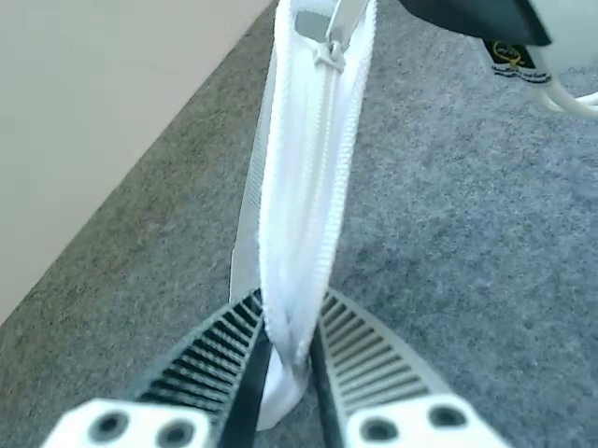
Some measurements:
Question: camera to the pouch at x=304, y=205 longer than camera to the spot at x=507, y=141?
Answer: No.

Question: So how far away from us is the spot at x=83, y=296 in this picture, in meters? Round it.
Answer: 0.38 m.

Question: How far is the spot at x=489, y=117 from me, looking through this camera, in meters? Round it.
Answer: 0.30 m.

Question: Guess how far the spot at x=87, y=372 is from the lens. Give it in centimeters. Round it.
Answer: 34 cm.

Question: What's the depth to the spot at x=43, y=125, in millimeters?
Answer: 383 mm.

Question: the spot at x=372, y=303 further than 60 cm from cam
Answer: No.

